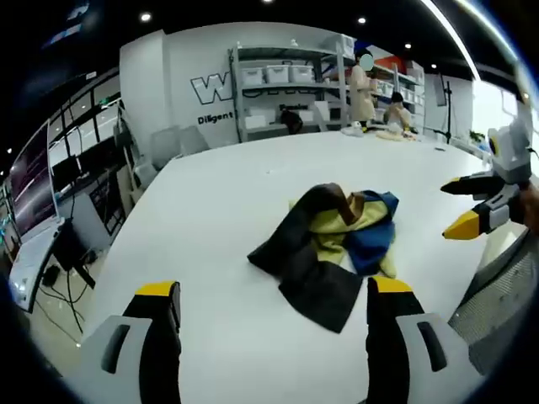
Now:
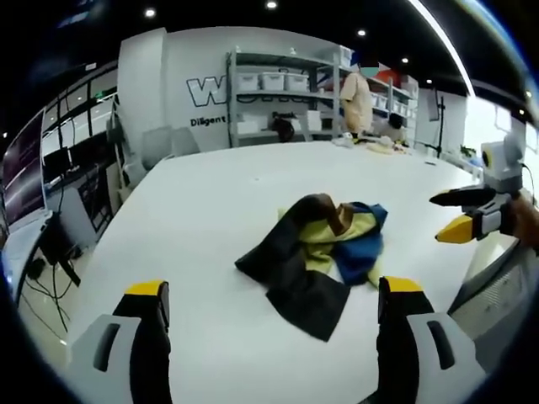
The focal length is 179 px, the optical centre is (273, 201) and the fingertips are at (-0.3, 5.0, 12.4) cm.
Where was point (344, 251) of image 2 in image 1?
[355, 240]
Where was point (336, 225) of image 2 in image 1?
[347, 215]
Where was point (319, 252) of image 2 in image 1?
[331, 242]
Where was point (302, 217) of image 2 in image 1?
[312, 208]
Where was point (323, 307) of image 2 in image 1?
[335, 298]
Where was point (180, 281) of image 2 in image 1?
[193, 278]
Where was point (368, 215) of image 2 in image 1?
[379, 203]
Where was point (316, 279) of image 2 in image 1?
[327, 269]
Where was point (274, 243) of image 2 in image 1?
[285, 235]
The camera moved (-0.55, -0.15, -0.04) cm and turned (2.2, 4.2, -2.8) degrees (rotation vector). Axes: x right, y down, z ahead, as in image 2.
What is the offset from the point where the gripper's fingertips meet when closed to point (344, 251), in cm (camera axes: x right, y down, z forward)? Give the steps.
Match in image 1: (355, 240)
Lens distortion: small
Without the rotation = (355, 240) rotated by (-2.2, -4.2, 2.8) degrees = (338, 250)
Disparity in x = 338 - 344 = -6 px, too small to triangulate
Depth ≈ 25.5 cm
Right of the camera ≈ 11.0 cm
Down from the camera ≈ 7.7 cm
From the fingertips = (right, down, depth) - fingertips = (11.0, 7.7, 25.5) - (-0.3, 5.0, 12.4) = (11.3, 2.7, 13.1) cm
Would closing now pinch that exact spot? no
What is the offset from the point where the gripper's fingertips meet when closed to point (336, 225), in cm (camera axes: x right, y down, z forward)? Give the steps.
Match in image 1: (347, 215)
Lens distortion: small
Without the rotation = (347, 215) rotated by (-2.2, -4.2, 2.8) degrees = (331, 225)
Disparity in x = 331 - 336 = -5 px, too small to triangulate
Depth ≈ 25.5 cm
Right of the camera ≈ 9.5 cm
Down from the camera ≈ 3.6 cm
From the fingertips = (right, down, depth) - fingertips = (9.5, 3.6, 25.5) - (-0.3, 5.0, 12.4) = (9.8, -1.4, 13.1) cm
Would closing now pinch that exact spot? no
